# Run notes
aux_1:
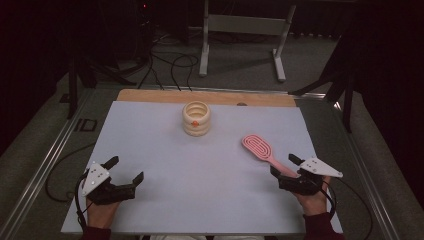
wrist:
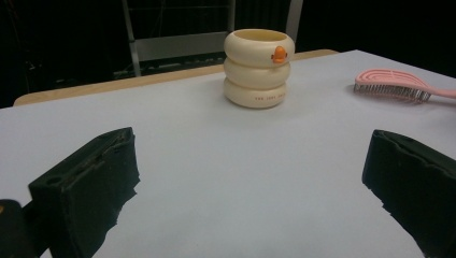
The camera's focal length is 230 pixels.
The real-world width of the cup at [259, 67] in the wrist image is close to 0.10 metres.
